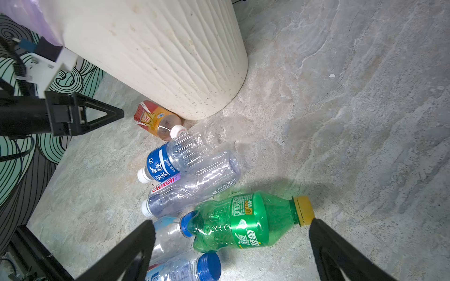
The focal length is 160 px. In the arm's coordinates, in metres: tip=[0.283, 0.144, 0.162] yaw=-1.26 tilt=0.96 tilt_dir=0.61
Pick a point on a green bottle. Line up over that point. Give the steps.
Green bottle: pixel (247, 220)
Spot straight below the gripper: (263, 222)
Offset right in the image ≈ -0.018 m
Offset up in the image ≈ 0.002 m
Image right, in the arm's axes = (cos(yaw), sin(yaw)) = (cos(-1.26), sin(-1.26)) = (0.306, -0.952)
Image up, in the arm's axes = (-sin(yaw), cos(yaw)) = (0.952, 0.306)
Move = offset right * image right + offset up * image up = -0.018 * (0.306, -0.952) + 0.002 * (0.952, 0.306) = (-0.004, 0.018) m
Goal = tip + move = (0.283, 0.144) + (-0.004, 0.018) = (0.279, 0.162) m
Length of the move = sqrt((-0.004)^2 + 0.018^2) = 0.018 m
Already lined up (within 0.02 m)? 0.018 < 0.02, so yes
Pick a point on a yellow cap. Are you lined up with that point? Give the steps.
Yellow cap: pixel (305, 212)
Spot straight below the gripper: (263, 222)
Offset right in the image ≈ 0.044 m
Offset up in the image ≈ 0.010 m
Image right, in the arm's axes = (cos(yaw), sin(yaw)) = (cos(-1.26), sin(-1.26)) = (0.306, -0.952)
Image up, in the arm's axes = (-sin(yaw), cos(yaw)) = (0.952, 0.306)
Move = offset right * image right + offset up * image up = 0.044 * (0.306, -0.952) + 0.010 * (0.952, 0.306) = (0.023, -0.039) m
Goal = tip + move = (0.283, 0.144) + (0.023, -0.039) = (0.306, 0.105) m
Length of the move = sqrt(0.023^2 + (-0.039)^2) = 0.045 m
Lined up (within 0.02 m)? 0.045 >= 0.02, so no
